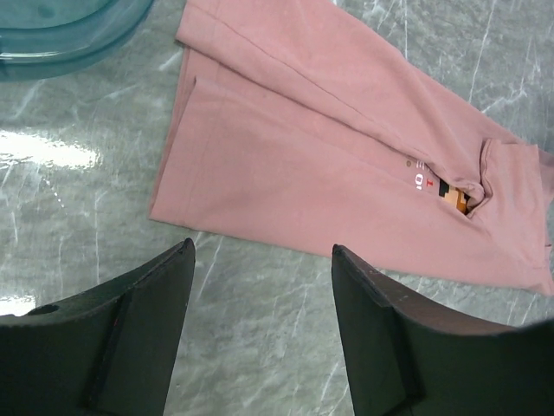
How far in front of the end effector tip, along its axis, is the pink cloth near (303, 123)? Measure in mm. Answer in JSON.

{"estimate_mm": 185}

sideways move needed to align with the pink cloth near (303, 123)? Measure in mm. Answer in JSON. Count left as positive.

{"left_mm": -29}

